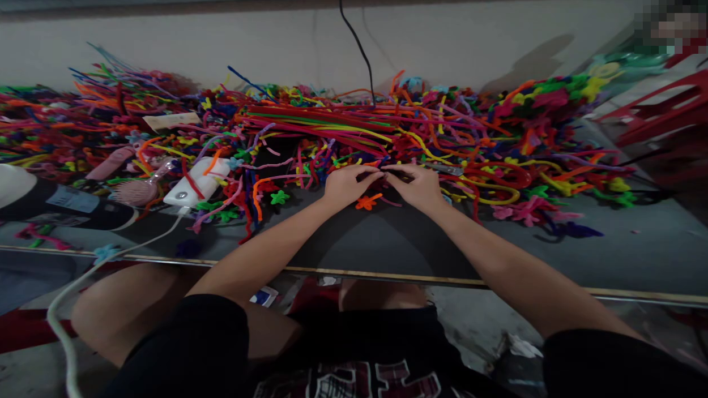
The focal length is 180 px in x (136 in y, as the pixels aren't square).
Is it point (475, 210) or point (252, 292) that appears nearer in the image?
point (252, 292)

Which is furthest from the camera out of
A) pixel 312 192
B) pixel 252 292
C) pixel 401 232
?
pixel 312 192

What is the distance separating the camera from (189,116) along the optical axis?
40.0 centimetres

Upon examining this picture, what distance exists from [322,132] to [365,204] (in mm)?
219

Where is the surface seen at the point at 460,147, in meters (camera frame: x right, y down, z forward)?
(0.214, -0.139, 0.385)

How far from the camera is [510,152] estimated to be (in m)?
0.383

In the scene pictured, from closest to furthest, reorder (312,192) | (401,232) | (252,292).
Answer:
1. (252,292)
2. (401,232)
3. (312,192)

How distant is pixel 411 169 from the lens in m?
0.314

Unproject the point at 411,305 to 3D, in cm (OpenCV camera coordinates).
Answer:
(11.6, 29.0, 38.3)

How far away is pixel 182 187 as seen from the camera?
30.8 centimetres

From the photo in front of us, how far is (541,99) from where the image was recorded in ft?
1.016

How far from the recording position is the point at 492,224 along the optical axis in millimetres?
337

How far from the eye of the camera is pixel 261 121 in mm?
358

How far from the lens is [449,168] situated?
1.242 feet

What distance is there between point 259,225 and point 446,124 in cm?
45.1

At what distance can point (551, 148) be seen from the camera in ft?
1.166

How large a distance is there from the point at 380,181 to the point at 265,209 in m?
0.240

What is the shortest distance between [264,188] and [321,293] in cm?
41.9

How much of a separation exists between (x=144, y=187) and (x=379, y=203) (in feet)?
1.557

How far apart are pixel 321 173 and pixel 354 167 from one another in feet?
0.299

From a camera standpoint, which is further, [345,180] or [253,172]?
[253,172]

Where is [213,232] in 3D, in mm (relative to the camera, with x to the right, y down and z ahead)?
(-255, 82, 302)
